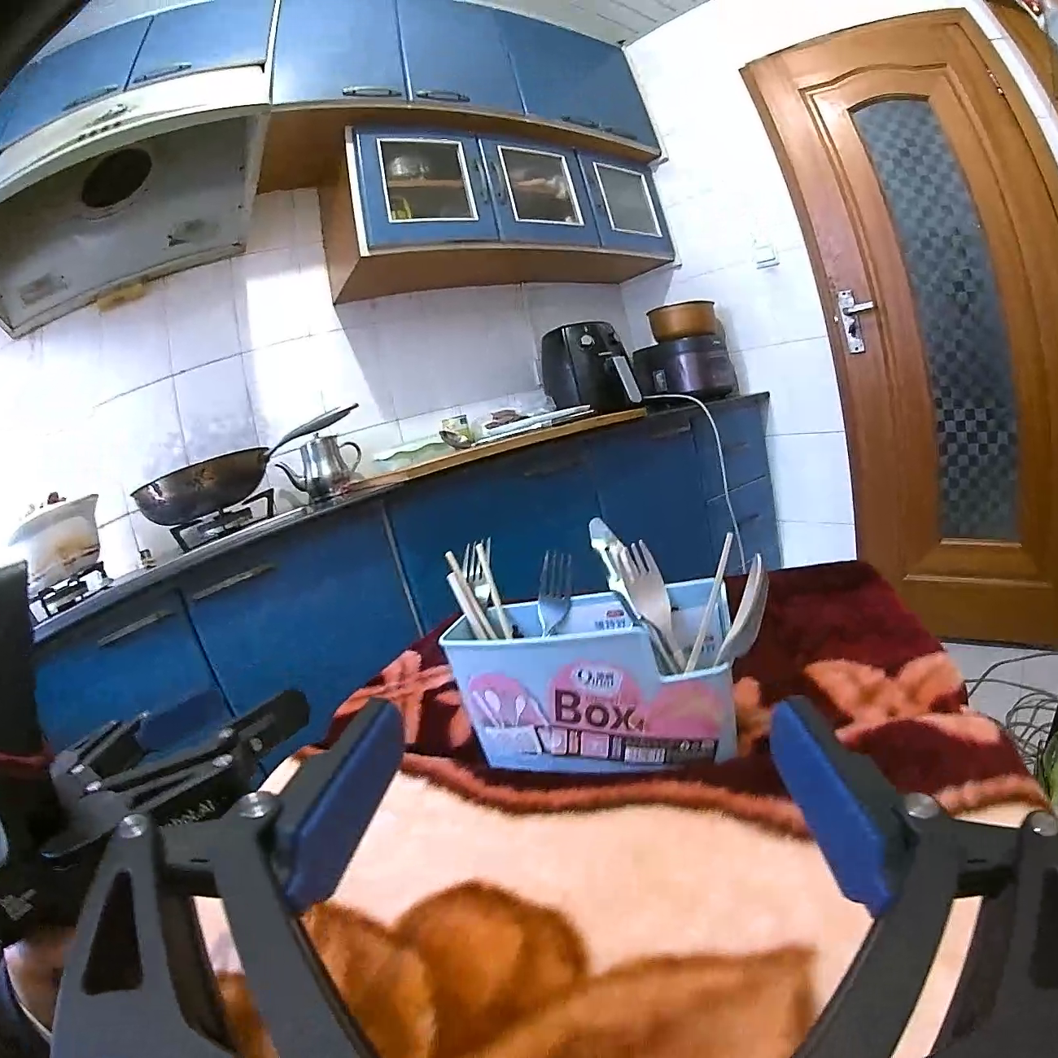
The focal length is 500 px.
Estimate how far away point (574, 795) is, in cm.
30.1
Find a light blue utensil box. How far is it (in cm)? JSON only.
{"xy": [576, 699], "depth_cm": 30.7}
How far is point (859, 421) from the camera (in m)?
1.198
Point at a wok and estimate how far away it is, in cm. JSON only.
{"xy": [197, 490], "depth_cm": 68.6}
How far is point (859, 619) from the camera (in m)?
0.419
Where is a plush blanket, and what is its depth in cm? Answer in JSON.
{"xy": [504, 912], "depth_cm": 21.7}
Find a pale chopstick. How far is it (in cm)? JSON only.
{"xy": [707, 618], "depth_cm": 32.1}
